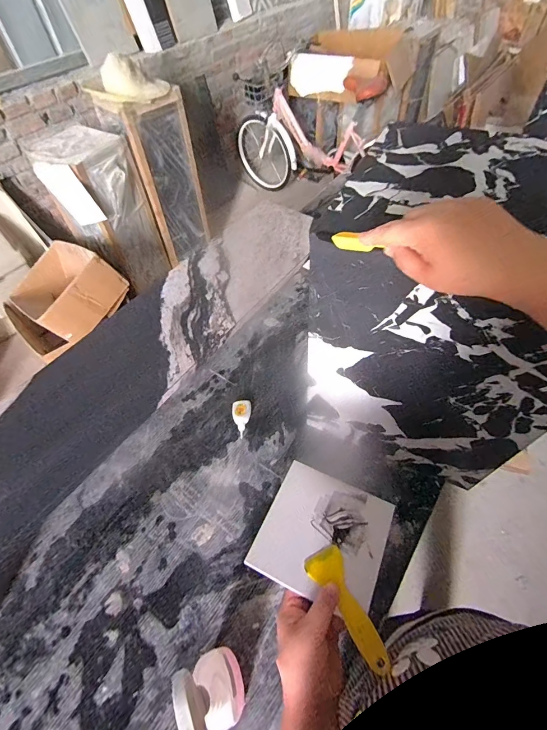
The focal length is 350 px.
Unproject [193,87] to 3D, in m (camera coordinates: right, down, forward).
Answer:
(-0.480, -1.656, 2.074)

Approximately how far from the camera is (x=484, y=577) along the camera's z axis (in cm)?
120.3

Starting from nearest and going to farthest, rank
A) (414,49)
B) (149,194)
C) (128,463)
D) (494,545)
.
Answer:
1. (128,463)
2. (494,545)
3. (149,194)
4. (414,49)

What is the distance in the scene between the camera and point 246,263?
86.2 cm

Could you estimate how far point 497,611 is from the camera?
1.162m

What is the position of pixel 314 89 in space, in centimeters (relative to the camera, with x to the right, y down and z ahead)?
(25.3, -168.9, 213.2)

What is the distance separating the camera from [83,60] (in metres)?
1.802

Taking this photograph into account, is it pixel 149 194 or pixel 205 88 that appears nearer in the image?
pixel 149 194

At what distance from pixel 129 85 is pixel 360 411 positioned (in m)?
1.719

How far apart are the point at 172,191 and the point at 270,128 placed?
0.919 metres

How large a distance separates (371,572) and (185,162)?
1.935 m

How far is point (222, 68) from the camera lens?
210.9cm

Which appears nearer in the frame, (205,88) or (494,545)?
(494,545)

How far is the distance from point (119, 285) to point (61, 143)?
24.79 inches

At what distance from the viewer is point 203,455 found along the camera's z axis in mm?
776

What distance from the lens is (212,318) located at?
2.523ft

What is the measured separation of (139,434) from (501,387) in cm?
71.3

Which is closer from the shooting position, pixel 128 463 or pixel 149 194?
pixel 128 463

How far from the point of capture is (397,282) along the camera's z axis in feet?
1.319

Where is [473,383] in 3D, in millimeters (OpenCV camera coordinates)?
(269, 25, 469)

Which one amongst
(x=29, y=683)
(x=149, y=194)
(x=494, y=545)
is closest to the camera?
(x=29, y=683)

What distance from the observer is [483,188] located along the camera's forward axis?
0.429m

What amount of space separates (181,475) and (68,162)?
138.9 cm
